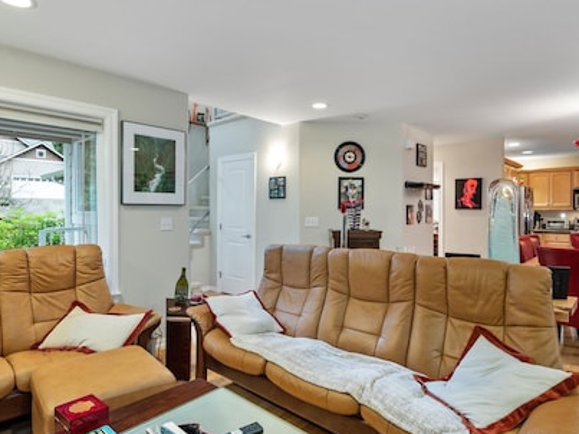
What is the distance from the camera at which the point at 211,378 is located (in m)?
2.94

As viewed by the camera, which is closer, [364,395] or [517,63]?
[364,395]

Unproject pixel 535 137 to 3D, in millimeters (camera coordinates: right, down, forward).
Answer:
(3657, -1187, 5795)

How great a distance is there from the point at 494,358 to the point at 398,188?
10.8 feet

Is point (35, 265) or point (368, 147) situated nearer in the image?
point (35, 265)

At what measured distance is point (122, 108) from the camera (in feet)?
10.7

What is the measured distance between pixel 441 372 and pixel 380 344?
0.38 m

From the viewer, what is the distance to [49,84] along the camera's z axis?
2.85 m

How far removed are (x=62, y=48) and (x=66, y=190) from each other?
4.09 feet

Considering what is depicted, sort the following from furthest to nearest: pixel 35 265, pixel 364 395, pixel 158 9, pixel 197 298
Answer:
pixel 197 298 > pixel 35 265 > pixel 158 9 > pixel 364 395

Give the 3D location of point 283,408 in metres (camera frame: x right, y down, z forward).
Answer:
(-0.04, 1.16, 2.32)

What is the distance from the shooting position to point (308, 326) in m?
2.66

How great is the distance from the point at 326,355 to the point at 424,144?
4.18 meters

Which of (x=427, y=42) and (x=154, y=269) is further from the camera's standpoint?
(x=154, y=269)

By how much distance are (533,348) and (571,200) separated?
7.21 meters

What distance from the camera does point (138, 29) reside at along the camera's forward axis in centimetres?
239

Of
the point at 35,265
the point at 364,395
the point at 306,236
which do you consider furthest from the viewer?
the point at 306,236

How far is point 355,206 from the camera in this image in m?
4.96

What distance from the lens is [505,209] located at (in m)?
3.08

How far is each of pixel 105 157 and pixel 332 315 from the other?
7.48ft

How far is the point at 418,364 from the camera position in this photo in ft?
7.04

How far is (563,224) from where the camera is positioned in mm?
7798

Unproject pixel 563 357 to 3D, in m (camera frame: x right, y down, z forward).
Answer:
(2.47, 1.26, 3.50)
